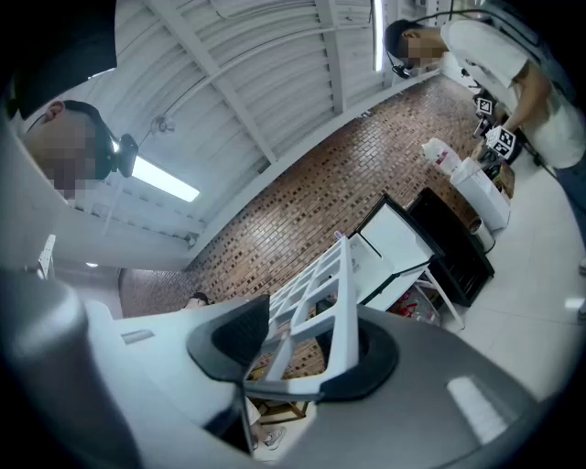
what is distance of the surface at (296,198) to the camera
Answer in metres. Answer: 1.66
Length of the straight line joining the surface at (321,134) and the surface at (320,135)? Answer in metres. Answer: 0.02
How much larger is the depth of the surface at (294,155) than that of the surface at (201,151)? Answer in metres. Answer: 0.52
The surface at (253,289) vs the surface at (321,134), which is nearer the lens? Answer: surface at (253,289)
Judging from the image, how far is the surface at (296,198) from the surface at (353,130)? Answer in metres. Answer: 1.38
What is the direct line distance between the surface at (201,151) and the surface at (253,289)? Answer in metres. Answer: 1.75
